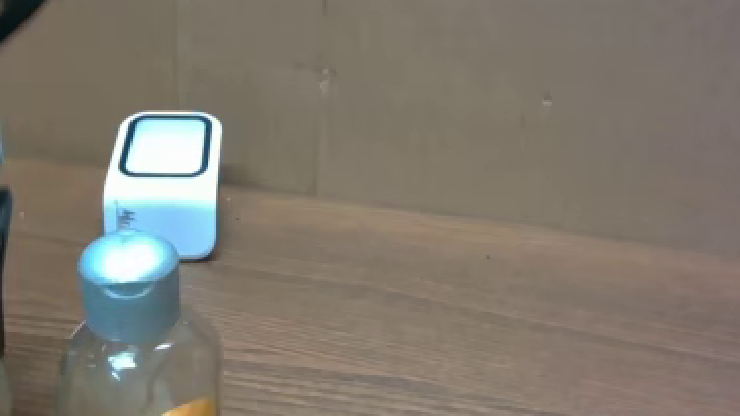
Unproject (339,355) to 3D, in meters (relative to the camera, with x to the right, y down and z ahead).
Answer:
(-0.021, 0.095, 0.425)

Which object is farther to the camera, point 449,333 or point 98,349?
point 449,333

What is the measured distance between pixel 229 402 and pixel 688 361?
0.295 m

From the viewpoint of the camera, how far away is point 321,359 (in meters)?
0.418

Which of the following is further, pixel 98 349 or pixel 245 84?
pixel 245 84

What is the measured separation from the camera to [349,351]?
1.414 ft

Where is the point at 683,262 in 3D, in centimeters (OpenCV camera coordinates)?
(25.4, 4.5, 59.6)

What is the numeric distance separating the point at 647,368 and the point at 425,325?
13.8cm

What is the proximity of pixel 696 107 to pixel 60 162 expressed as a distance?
23.96 inches

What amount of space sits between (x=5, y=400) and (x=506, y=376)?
0.950 feet

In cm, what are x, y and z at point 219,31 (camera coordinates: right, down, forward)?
(-14.3, -16.8, 61.5)

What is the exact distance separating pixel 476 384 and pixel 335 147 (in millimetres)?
294

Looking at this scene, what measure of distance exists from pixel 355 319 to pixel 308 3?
291mm

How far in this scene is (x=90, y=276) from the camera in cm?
19.8

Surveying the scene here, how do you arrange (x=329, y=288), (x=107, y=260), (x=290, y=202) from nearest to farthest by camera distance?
(x=107, y=260), (x=329, y=288), (x=290, y=202)

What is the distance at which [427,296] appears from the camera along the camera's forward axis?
504 millimetres

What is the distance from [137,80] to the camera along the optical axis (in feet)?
2.133

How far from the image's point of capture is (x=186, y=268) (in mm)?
506

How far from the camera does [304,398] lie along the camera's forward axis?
1.260ft

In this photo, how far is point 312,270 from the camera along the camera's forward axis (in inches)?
20.57

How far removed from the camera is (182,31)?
0.622 m

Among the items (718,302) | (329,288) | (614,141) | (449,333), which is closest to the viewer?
(449,333)

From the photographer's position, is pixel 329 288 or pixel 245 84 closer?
pixel 329 288
